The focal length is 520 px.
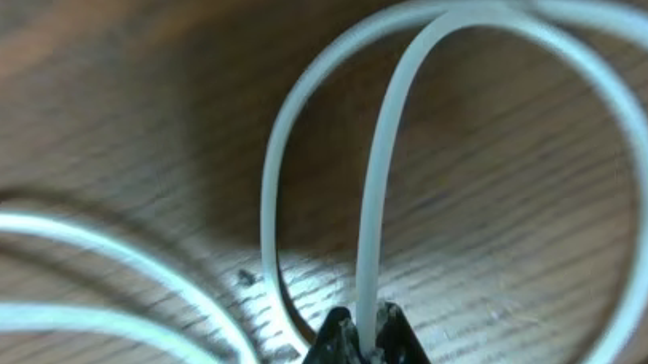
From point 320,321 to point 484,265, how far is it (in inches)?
1.51

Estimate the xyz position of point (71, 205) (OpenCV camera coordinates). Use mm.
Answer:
(-52, 5, 111)

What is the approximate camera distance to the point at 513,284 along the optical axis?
113 millimetres

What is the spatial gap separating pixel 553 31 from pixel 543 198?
3.4cm

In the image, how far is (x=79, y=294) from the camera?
0.381ft

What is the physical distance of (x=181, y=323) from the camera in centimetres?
11.7

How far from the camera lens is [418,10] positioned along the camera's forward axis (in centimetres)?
9.9

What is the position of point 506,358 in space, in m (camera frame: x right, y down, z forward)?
(0.042, 0.041, 0.117)

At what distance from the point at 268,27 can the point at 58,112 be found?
0.04 metres

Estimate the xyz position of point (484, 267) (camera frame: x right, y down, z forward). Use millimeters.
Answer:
(35, 19, 112)

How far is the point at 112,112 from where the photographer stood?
4.16 inches

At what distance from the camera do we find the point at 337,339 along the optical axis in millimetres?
85

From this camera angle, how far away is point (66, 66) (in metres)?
0.10

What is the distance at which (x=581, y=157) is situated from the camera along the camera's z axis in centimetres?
10.5

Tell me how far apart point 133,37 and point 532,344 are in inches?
4.23

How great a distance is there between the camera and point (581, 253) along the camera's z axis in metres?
0.11

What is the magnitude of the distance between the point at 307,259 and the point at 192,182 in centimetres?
2.9

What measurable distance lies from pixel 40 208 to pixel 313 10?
0.07 metres
